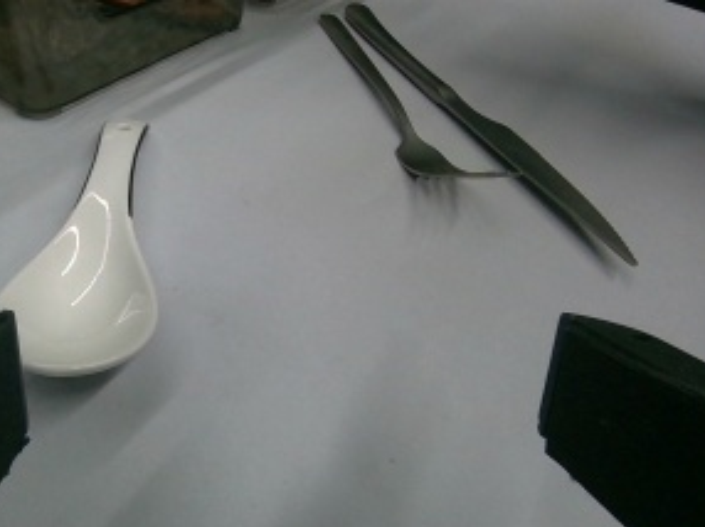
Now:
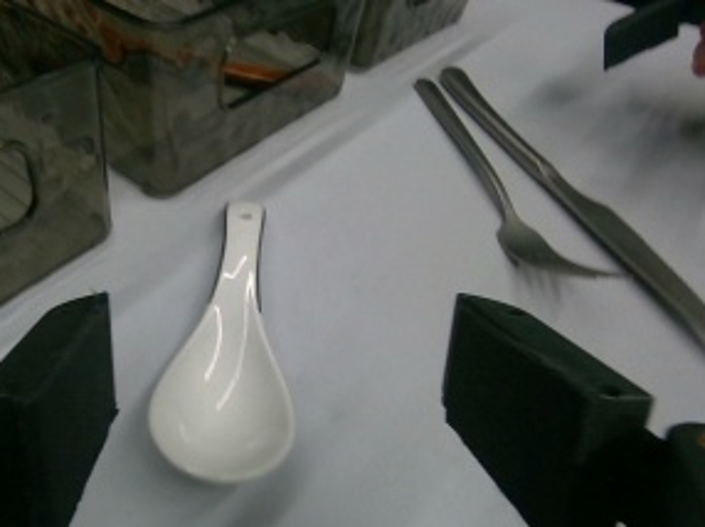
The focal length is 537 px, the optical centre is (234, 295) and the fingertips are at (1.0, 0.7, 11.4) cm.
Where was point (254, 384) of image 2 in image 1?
[116, 280]
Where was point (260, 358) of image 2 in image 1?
[125, 256]
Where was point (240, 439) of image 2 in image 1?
[96, 336]
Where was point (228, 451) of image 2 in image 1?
[78, 344]
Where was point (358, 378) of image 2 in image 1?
[241, 283]
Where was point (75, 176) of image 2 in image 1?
out of view
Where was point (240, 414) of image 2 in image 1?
[97, 309]
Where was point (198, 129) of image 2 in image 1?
[72, 43]
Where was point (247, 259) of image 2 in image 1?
[121, 168]
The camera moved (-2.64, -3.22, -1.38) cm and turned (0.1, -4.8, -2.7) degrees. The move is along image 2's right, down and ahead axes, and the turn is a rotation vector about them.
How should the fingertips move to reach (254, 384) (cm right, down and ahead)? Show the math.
In image 1: (116, 280)
Lens distortion: small
Without the rotation = (116, 280) rotated by (-0.1, 4.8, 2.7) degrees = (163, 277)
Disparity in y = 277 − 384 = -107 px
Pixels from centre = 277 − 295 = -18 px
Depth = (focal length × move down − pixels from centre × move ahead) / disparity = (537 × (-3.22) − (-18) × (-1.38)) / (-107) = (-1729.14 − 24.84) / (-107) = -1753.98 / (-107) = 16.4 cm
Right of the camera = (x − centre x) × depth / focal length = (254 − 234) × 16.4 / 537 = 0.6 cm
Down from the camera = (y − centre y) × depth / focal length = (384 − 295) × 16.4 / 537 = 2.7 cm
Offset = (right, down, depth) − fingertips = (0.6, 2.7, 16.4) − (1.0, 0.7, 11.4) = (-0.4, 2.0, 5.0) cm
Is that point where the fingertips would close? no
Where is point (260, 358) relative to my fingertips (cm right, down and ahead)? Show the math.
In image 1: (125, 256)
Lens distortion: small
Without the rotation = (125, 256) rotated by (-0.1, 4.8, 2.7) degrees = (173, 253)
Disparity in y = 253 − 358 = -105 px
Pixels from centre = 253 − 295 = -42 px
Depth = (focal length × move down − pixels from centre × move ahead) / disparity = (537 × (-3.22) − (-42) × (-1.38)) / (-105) = (-1729.14 − 57.96) / (-105) = -1787.1 / (-105) = 17.0 cm
Right of the camera = (x − centre x) × depth / focal length = (260 − 234) × 17.0 / 537 = 0.8 cm
Down from the camera = (y − centre y) × depth / focal length = (358 − 295) × 17.0 / 537 = 2.0 cm
Offset = (right, down, depth) − fingertips = (0.8, 2.0, 17.0) − (1.0, 0.7, 11.4) = (-0.2, 1.3, 5.6) cm
Is that point where the fingertips would close? no
